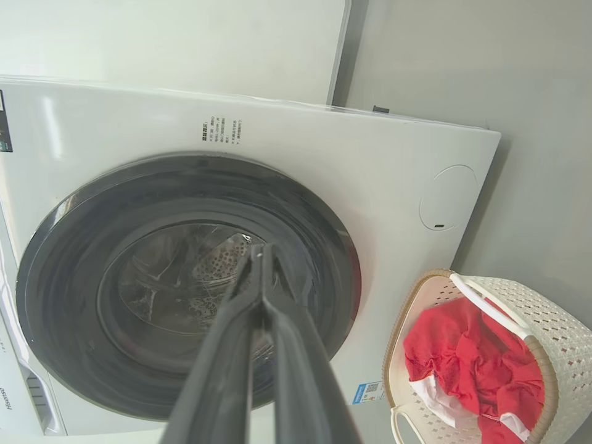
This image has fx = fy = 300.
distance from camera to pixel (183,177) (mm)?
Around 394 millimeters

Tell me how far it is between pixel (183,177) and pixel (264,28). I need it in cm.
Around 71.6 centimeters

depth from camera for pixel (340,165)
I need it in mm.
Around 470 millimeters

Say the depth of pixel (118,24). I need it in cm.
Around 79.8 centimeters

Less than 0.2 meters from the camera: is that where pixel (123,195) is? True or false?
False

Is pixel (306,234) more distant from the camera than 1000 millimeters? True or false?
False

